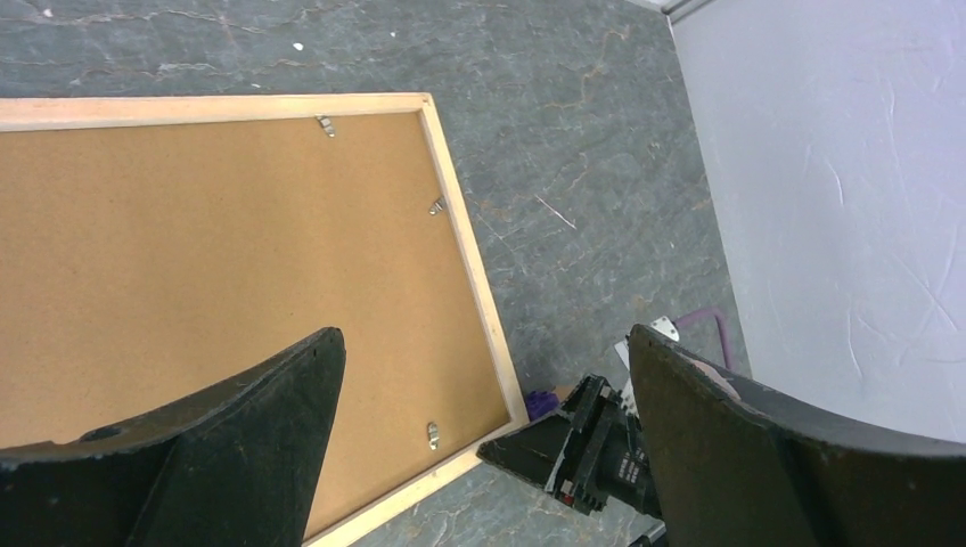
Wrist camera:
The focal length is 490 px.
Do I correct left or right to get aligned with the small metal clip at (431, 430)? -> left
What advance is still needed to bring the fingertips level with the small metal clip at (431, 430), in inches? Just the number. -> 3.3
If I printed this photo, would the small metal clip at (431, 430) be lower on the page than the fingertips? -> yes
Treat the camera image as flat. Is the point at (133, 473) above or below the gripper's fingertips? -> below
